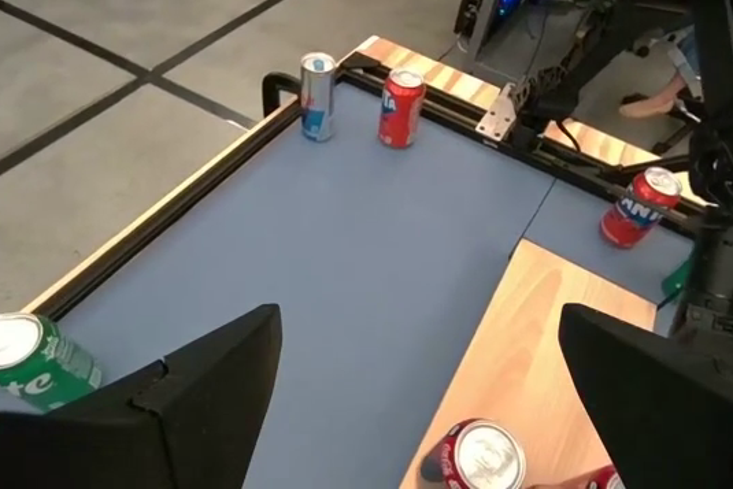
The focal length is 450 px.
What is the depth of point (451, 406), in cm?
47.6
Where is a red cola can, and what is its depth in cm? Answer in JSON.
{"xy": [476, 460], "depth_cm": 32.9}
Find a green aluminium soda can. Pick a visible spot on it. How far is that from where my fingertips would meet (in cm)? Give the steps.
Where the fingertips would meet: pixel (422, 324), depth ≈ 11.0 cm
Green aluminium soda can: pixel (25, 358), depth ≈ 36.7 cm
Ahead = object depth − fingertip depth = 36.7 − 11.0 = 25.7 cm
Right of the fingertips ≈ -30.8 cm
Down from the fingertips ≈ 7.4 cm
Straight-line distance = √(ahead² + right² + down²) = √(25.7² + (-30.8)² + 7.4²) = 40.8 cm
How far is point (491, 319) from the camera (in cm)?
54.5
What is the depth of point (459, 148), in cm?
80.2
